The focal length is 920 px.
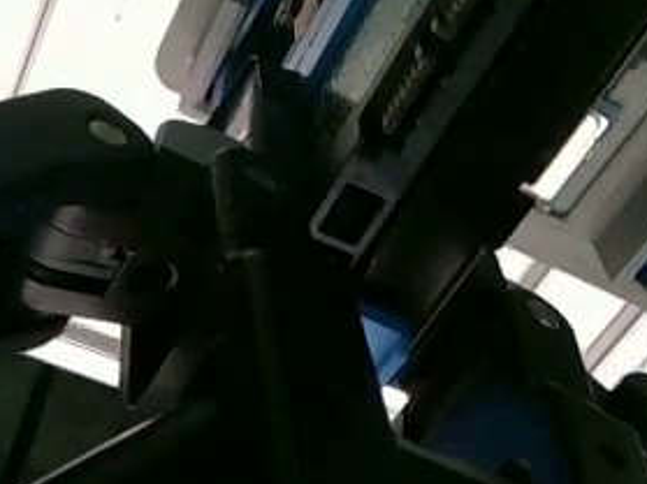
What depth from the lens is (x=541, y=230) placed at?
0.962ft

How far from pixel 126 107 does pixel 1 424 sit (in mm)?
1237

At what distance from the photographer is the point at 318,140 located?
130 millimetres

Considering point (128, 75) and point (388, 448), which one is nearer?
point (388, 448)

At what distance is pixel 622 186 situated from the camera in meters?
0.283

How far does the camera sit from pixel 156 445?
0.257 feet

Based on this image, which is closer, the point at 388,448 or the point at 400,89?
the point at 388,448

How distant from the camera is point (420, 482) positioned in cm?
8.7

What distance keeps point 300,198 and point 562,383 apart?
0.039 m

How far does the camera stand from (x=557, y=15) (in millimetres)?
99

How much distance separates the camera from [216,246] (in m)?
0.105

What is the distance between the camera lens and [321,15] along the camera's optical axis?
153 mm

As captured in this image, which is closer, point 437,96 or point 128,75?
point 437,96

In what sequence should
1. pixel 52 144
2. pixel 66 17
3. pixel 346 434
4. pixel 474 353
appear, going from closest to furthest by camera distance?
pixel 346 434 < pixel 52 144 < pixel 474 353 < pixel 66 17

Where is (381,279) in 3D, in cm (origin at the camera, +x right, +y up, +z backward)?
(0.7, -0.5, -11.8)

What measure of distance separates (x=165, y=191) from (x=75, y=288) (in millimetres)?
16

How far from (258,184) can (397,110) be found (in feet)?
0.064

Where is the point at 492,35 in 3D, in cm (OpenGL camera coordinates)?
(1.9, 2.3, -10.2)

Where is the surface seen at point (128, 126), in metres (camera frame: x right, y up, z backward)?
(-0.024, 0.014, -0.111)

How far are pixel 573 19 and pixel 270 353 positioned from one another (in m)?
0.049

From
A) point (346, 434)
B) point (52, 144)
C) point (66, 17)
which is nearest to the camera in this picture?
point (346, 434)

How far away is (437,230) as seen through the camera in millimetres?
114
